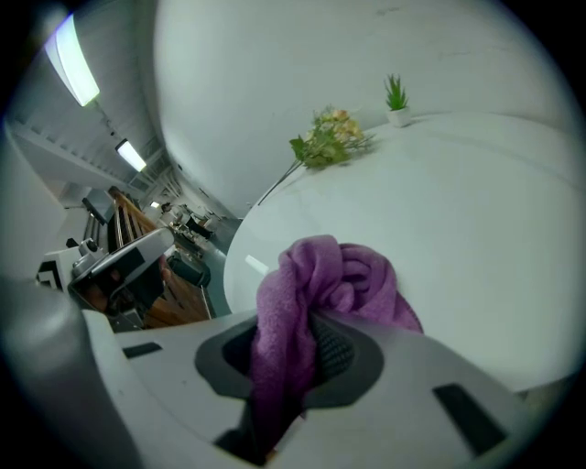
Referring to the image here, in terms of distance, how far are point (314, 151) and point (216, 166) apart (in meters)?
1.48

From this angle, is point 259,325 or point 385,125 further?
point 385,125

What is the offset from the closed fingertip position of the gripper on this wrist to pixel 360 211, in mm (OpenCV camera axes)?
(92, -86, 59)

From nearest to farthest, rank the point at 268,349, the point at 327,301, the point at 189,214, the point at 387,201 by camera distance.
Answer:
the point at 268,349
the point at 327,301
the point at 387,201
the point at 189,214

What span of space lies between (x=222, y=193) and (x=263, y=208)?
2004 mm

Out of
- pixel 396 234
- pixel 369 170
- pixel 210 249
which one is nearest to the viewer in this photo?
pixel 396 234

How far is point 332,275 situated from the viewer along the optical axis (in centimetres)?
9.9

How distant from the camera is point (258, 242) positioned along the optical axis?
0.876 feet

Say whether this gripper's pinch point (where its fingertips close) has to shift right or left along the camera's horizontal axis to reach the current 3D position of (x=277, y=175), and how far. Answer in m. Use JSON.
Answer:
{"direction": "left", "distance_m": 0.107}

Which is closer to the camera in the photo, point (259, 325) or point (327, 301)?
point (259, 325)

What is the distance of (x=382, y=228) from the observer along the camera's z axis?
13.2 cm

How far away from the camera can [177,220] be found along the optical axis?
3.14 meters

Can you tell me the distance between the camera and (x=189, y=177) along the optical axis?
234.5cm

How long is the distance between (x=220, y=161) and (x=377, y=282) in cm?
157.6

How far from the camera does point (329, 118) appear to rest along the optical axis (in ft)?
0.85

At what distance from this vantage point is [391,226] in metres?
0.13

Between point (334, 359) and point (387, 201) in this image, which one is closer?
point (334, 359)

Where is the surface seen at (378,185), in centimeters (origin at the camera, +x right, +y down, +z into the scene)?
(12.2, -7.4, 17.5)

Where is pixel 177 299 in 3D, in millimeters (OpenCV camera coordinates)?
(-1143, 611, 1045)

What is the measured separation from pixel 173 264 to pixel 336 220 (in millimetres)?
2240

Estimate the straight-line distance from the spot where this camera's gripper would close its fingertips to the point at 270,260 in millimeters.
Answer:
107

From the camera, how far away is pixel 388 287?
9.3 cm

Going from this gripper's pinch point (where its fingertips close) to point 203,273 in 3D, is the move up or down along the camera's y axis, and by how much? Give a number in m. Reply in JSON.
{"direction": "down", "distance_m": 0.523}

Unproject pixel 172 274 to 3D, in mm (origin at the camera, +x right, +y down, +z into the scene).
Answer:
(-1540, 479, 1388)

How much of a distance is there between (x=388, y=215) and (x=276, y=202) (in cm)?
26.5

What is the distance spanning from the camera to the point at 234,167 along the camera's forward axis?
44.46 inches

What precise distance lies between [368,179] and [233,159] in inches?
47.97
